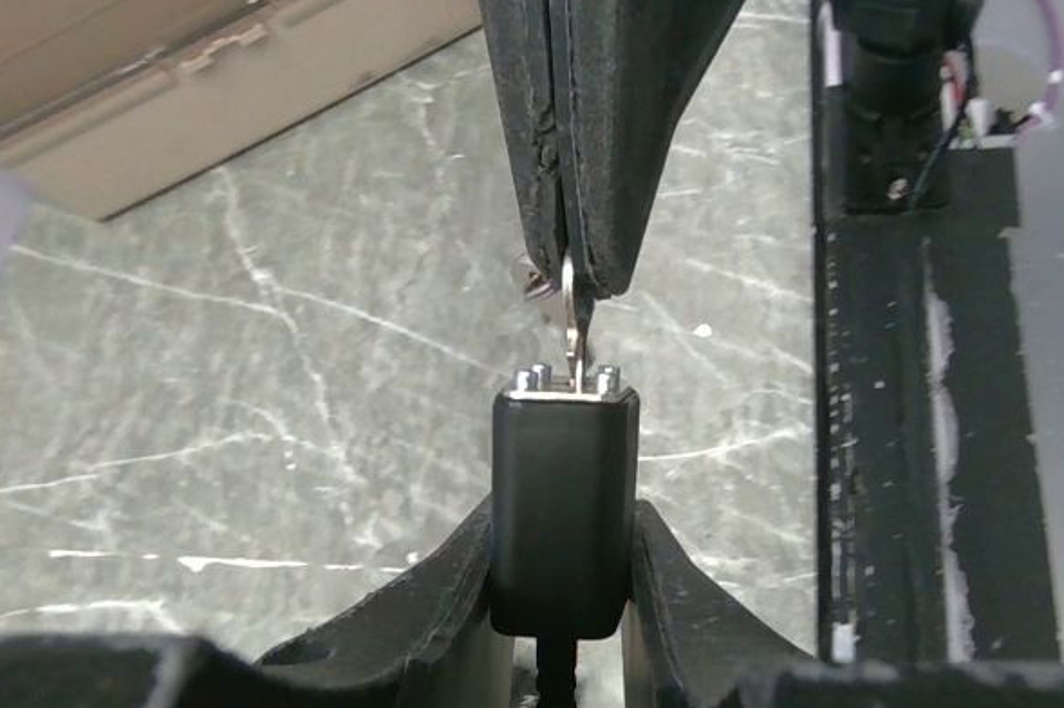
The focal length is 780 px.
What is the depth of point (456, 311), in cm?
57.6
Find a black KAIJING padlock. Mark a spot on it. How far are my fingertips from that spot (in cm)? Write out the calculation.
Where the fingertips would meet: pixel (576, 514), depth ≈ 14.9 cm
Black KAIJING padlock: pixel (564, 434), depth ≈ 9.8 cm
Forward = object depth - fingertip depth = 9.8 - 14.9 = -5.1 cm
Right of the fingertips ≈ 0.1 cm
Down from the fingertips ≈ -1.6 cm
Total distance = √(forward² + right² + down²) = √((-5.1)² + 0.1² + (-1.6)²) = 5.3 cm
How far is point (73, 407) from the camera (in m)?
0.616
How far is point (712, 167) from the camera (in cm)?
58.1
